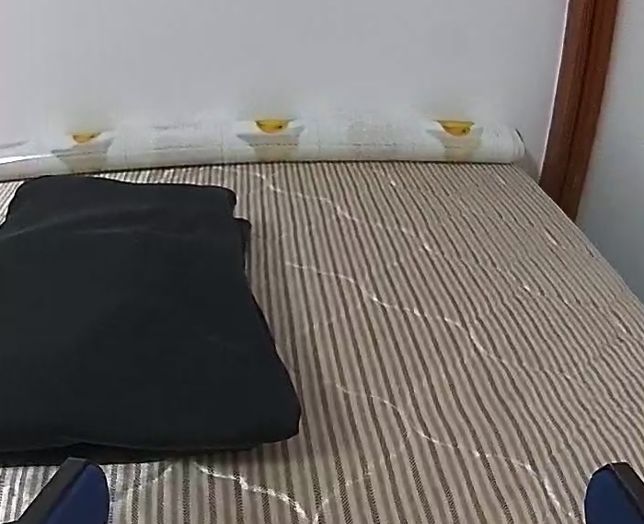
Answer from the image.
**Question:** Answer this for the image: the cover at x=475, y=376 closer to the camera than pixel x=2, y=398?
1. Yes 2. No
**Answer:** 2

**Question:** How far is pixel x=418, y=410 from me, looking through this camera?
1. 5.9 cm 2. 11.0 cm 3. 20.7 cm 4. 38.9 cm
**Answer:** 4

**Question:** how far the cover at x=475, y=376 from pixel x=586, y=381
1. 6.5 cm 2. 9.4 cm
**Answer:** 2

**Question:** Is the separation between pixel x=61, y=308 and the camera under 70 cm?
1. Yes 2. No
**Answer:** 1

